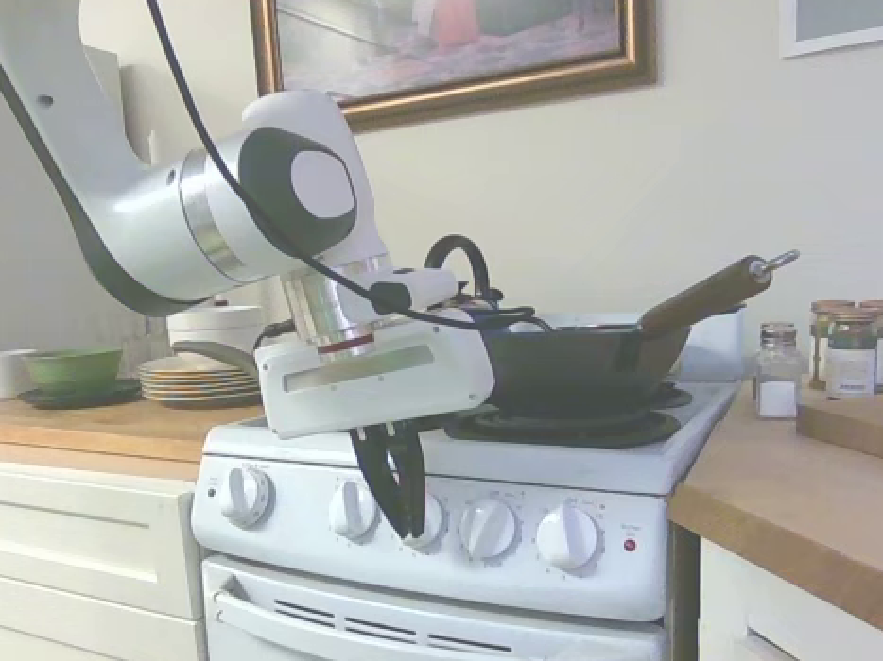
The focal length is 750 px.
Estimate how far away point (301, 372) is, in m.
0.610
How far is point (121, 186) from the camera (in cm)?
49.6
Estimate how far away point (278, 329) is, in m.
0.624
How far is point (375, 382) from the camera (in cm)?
57.8
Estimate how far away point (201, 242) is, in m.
0.469
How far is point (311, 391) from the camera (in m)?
0.607
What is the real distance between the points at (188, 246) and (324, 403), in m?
0.180
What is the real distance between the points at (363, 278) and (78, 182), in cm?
19.7
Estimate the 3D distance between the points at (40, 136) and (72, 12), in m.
0.078
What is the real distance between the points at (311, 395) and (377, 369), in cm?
6.7
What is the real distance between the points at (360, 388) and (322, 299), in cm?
7.8
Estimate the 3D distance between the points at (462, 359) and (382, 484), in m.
0.136
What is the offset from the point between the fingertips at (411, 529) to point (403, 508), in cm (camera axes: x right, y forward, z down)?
-0.6, -1.5, -2.0
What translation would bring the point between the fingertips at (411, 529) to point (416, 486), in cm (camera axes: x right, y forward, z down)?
0.5, -1.2, -3.8
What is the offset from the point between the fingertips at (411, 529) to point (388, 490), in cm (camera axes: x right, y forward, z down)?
-1.8, -1.3, -3.5
